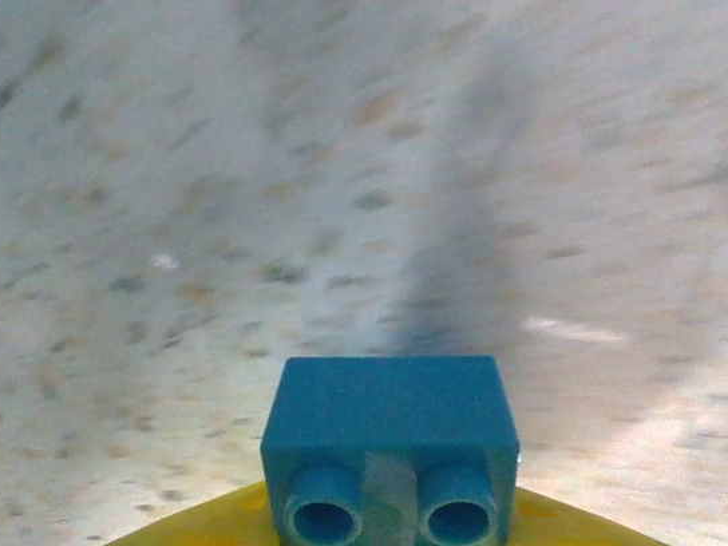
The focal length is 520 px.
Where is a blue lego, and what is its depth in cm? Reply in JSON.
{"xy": [391, 451], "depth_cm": 6.5}
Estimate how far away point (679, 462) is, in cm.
10.6
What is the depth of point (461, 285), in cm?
8.4
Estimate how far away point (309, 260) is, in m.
0.080
